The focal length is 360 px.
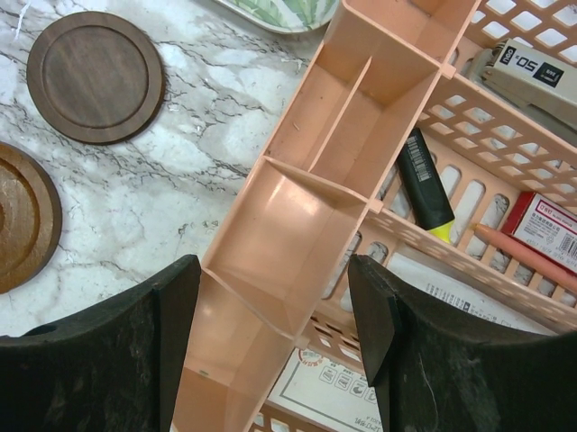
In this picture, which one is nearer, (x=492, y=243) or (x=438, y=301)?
(x=438, y=301)

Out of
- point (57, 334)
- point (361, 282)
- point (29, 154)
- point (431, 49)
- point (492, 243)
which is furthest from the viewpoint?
point (492, 243)

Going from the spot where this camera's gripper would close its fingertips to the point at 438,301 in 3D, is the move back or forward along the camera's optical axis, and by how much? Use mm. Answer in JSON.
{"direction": "back", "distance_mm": 54}

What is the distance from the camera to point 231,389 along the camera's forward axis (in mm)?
253

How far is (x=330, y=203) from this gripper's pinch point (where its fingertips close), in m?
0.10

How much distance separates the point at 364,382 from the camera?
0.780ft

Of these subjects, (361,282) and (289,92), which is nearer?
(361,282)

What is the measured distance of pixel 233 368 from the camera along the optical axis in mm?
264

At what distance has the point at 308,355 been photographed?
231 mm

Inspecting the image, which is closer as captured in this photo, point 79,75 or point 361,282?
point 361,282

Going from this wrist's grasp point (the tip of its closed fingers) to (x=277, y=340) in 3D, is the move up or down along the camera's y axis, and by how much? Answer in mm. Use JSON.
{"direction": "down", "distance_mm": 57}

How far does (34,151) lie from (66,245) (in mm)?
69

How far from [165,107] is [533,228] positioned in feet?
0.95

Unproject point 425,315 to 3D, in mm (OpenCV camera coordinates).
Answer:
(31, 23, 82)

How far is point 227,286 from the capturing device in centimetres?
21.0

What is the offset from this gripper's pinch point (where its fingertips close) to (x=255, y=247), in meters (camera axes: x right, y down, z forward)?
(-0.017, 0.002, 0.092)

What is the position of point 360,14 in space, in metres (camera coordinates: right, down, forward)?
(0.036, -0.105, 0.183)

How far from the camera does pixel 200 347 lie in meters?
0.26

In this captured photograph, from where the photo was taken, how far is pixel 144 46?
24.3 centimetres

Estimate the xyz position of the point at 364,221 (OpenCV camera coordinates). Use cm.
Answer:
(5.6, 0.3, 26.8)

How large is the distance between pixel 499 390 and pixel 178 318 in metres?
0.10

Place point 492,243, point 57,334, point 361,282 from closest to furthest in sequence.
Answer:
point 57,334 < point 361,282 < point 492,243

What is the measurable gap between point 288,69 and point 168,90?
0.292 feet

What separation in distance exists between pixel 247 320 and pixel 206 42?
20.6 centimetres

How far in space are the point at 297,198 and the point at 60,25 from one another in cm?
19.8

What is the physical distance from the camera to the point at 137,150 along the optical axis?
25.3 centimetres

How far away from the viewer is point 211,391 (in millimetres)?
249
